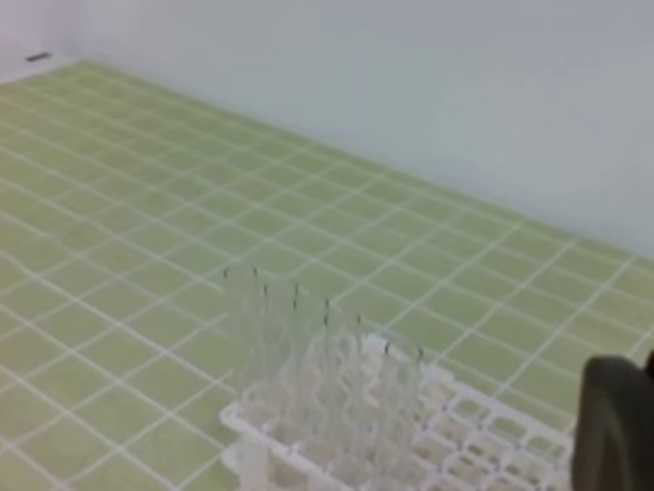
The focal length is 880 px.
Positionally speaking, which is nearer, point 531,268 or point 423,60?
point 531,268

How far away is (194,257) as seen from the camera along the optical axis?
689 millimetres

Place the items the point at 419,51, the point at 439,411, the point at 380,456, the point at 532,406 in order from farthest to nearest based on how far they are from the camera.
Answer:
the point at 419,51 > the point at 532,406 > the point at 439,411 > the point at 380,456

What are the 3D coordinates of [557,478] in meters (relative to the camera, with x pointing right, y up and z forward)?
(0.106, -0.108, 0.414)

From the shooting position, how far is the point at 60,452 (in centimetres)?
50.1

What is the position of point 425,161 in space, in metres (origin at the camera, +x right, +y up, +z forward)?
(0.092, 0.078, 0.829)

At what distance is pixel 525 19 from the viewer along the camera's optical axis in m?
0.714

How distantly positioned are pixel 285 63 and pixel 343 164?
12.9 cm

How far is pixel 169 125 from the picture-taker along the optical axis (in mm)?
914

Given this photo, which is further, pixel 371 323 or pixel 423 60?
pixel 423 60

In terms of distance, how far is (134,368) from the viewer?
0.568 m

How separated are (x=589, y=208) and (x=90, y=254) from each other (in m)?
0.408

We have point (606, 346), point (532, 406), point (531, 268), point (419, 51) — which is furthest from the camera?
point (419, 51)

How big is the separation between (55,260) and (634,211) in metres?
0.458

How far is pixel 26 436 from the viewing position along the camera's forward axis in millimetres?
511

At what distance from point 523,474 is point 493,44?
1.382ft

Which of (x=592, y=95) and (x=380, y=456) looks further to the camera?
(x=592, y=95)

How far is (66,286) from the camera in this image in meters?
0.647

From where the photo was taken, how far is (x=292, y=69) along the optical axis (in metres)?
0.888

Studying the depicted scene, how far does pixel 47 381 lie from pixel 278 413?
0.605 feet

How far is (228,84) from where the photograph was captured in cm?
95.6

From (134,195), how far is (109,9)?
0.356 metres

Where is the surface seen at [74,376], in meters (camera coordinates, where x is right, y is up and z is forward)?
(-0.160, -0.083, 0.558)
